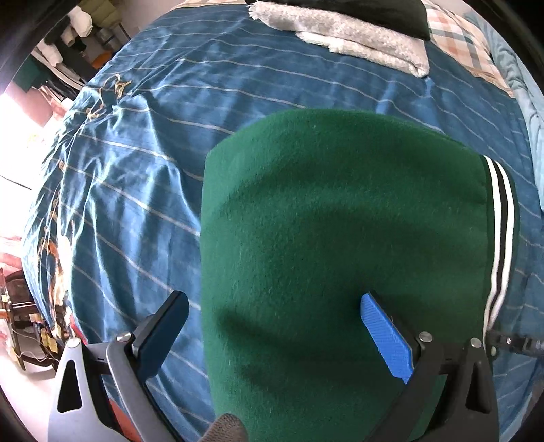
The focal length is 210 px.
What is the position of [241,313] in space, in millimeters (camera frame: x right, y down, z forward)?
(-17, 48, 112)

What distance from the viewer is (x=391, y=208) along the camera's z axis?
0.109 m

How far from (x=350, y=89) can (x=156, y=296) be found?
354 millimetres

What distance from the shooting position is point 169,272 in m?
0.199

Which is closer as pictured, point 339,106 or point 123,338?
point 123,338

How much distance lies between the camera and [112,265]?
8.10 inches

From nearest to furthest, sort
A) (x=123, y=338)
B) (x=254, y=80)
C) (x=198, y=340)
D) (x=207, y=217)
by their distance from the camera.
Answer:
(x=123, y=338) < (x=207, y=217) < (x=198, y=340) < (x=254, y=80)

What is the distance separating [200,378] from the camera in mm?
170

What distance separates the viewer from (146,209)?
215 millimetres

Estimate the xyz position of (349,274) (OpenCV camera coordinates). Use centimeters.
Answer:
(4.2, 2.4, 10.6)

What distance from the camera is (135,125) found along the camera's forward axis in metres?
0.243

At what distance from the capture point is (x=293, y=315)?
0.104 meters

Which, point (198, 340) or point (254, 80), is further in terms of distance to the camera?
point (254, 80)

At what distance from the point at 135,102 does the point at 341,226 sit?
38.0cm

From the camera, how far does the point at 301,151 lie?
122 mm

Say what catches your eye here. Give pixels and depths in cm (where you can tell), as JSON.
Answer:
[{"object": "plaid pillow", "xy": [462, 44]}, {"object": "blue striped bedspread", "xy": [163, 143], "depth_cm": 22.8}, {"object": "black-and-white striped band", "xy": [502, 231]}, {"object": "grey fluffy towel", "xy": [346, 37]}, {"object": "green fleece garment", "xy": [326, 238], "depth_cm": 11.0}, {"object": "dark cushion", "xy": [374, 13]}]

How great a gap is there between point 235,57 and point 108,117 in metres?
0.255

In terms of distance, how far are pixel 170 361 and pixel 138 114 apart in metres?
0.353
